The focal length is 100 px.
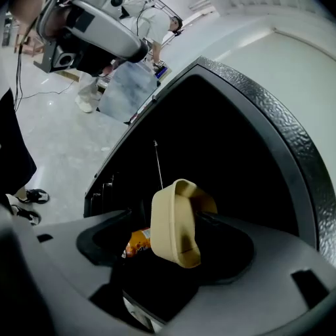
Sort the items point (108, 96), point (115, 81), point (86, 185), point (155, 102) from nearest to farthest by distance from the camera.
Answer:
point (155, 102) < point (86, 185) < point (115, 81) < point (108, 96)

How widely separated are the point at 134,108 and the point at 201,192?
1435 mm

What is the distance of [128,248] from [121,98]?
4.788 ft

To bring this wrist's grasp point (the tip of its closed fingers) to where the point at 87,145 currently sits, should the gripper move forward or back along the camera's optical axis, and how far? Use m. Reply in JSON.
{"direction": "forward", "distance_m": 0.740}

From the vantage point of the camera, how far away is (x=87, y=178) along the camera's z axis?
0.75m

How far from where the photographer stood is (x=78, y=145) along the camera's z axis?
0.76 meters

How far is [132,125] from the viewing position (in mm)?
197

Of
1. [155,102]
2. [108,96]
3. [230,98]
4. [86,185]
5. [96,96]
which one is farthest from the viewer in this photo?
[96,96]

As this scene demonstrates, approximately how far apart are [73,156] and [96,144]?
298 millimetres

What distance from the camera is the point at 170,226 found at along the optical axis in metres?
0.10

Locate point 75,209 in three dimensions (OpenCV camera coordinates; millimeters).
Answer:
(-744, 340, 580)

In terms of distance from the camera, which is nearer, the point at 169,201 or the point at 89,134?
the point at 169,201

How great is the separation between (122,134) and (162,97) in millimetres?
1347

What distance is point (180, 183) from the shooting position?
0.14 meters

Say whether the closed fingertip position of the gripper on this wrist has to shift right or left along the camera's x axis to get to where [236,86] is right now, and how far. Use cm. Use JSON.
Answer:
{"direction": "right", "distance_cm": 7.6}

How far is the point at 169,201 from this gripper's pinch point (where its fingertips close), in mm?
19

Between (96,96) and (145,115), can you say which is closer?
(145,115)

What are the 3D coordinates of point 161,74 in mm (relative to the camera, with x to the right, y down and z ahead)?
(-75, -1201, 973)

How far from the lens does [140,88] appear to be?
0.98 metres

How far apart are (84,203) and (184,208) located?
33.84 inches

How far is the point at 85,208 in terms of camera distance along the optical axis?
0.61 meters

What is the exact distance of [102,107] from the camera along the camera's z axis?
105.3 cm

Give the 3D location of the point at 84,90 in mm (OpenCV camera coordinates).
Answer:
(-1100, -1030, 850)

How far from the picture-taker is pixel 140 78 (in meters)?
0.87

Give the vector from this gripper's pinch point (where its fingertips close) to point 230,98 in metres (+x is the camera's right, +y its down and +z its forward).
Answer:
(0.069, -0.111, -0.038)

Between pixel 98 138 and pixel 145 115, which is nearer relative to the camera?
pixel 145 115

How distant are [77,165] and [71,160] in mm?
68
